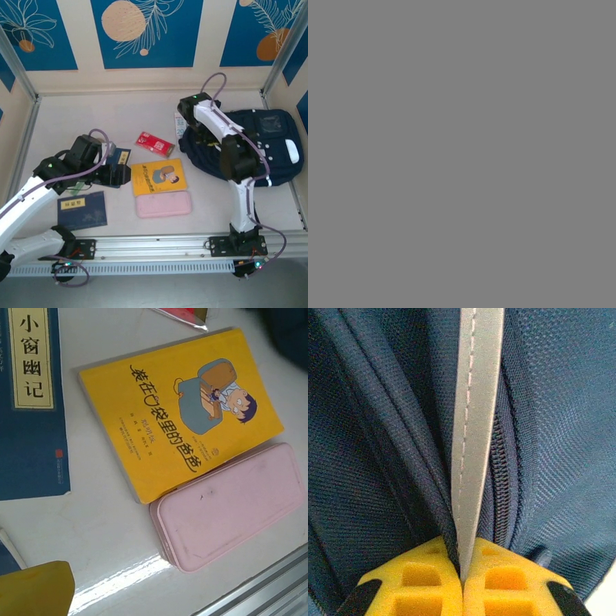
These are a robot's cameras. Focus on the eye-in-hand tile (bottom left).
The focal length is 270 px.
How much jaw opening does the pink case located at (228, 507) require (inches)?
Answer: 4
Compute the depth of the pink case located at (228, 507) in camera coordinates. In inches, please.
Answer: 12
